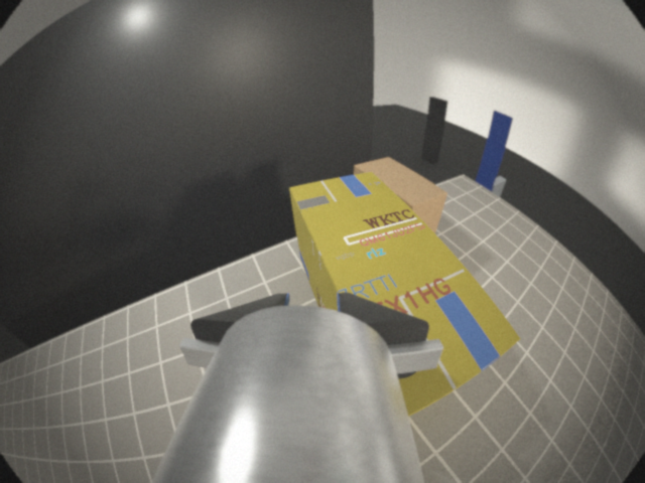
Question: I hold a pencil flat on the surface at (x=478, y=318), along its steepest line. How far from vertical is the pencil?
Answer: 90°.

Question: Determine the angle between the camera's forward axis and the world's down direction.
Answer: 47°.

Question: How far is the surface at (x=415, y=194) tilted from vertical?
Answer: 90°.

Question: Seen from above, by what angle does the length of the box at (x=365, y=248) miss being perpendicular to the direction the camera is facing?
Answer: 71°.

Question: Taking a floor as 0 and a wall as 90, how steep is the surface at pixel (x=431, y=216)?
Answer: 90°.

